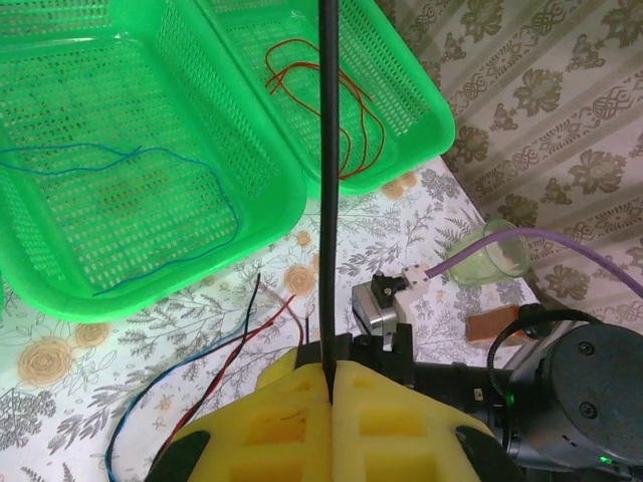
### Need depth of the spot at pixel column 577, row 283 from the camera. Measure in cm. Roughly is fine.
63 cm

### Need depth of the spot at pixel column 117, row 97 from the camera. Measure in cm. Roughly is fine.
46 cm

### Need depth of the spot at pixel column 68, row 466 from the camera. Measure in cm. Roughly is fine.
33 cm

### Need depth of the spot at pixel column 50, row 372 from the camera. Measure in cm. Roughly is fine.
34 cm

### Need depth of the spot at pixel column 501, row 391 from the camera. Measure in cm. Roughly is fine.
22 cm

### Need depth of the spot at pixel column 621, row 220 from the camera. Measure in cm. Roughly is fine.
54 cm

